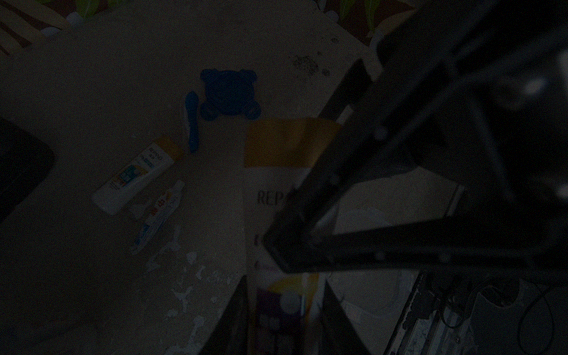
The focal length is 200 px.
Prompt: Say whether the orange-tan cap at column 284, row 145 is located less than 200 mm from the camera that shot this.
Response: Yes

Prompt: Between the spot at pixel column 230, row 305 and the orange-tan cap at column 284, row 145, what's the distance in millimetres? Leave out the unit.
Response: 59

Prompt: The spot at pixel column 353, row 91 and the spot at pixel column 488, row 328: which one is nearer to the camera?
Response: spot at pixel column 353, row 91

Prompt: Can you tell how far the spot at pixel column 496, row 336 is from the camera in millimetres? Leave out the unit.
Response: 300

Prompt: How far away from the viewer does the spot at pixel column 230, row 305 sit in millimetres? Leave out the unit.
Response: 74

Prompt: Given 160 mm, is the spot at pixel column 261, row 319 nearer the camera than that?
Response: Yes

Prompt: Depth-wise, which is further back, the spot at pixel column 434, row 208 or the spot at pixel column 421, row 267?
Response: spot at pixel column 434, row 208

